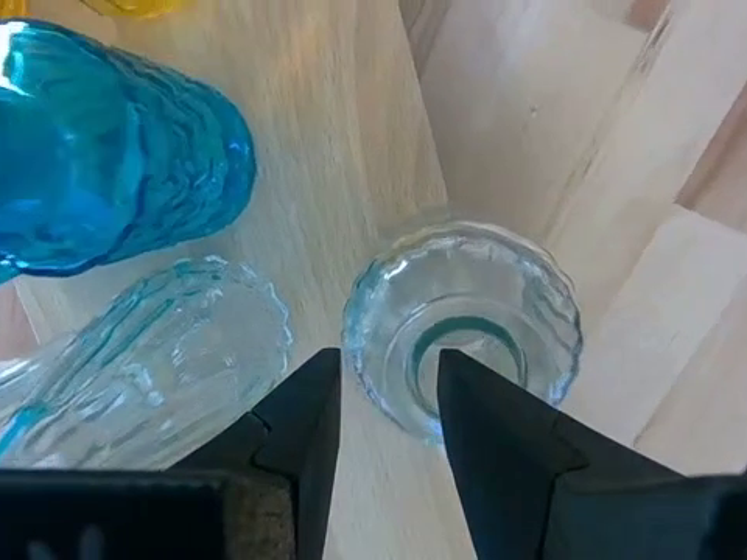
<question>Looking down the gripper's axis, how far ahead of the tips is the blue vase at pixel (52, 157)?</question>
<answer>1.5 centimetres.</answer>
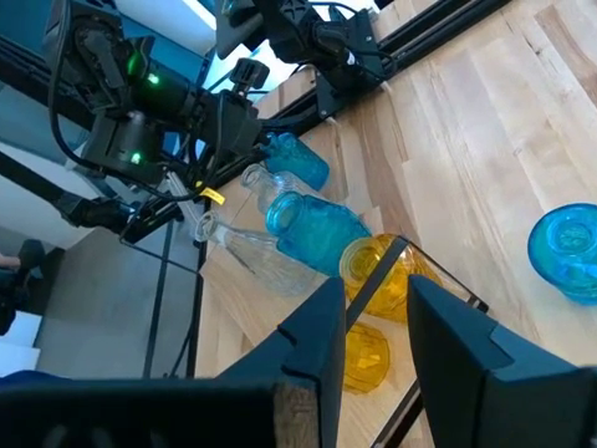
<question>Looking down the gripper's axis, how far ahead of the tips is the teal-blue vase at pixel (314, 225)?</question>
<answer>26.0 centimetres.</answer>
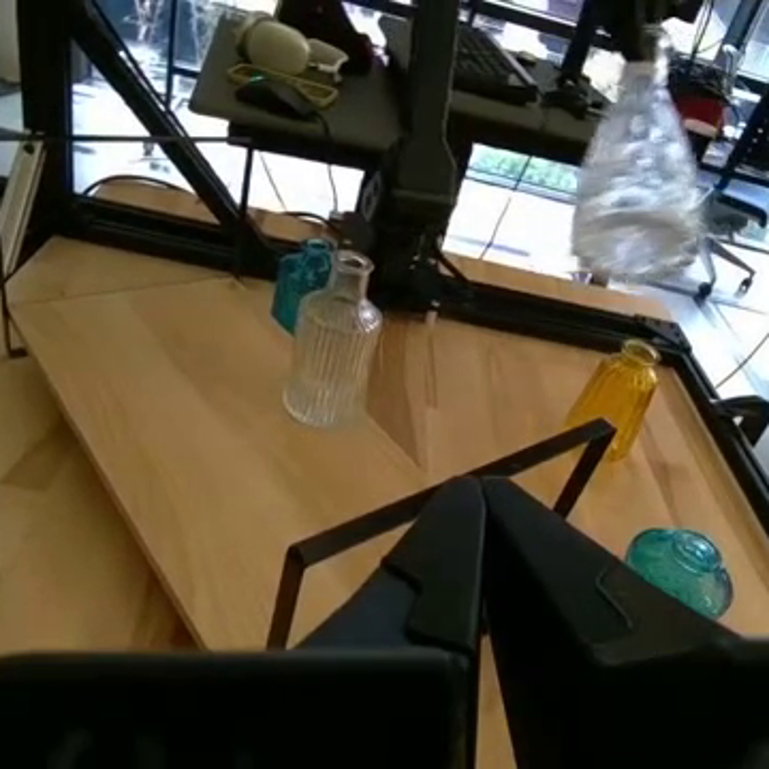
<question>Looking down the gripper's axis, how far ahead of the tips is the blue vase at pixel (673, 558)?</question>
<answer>27.4 centimetres.</answer>
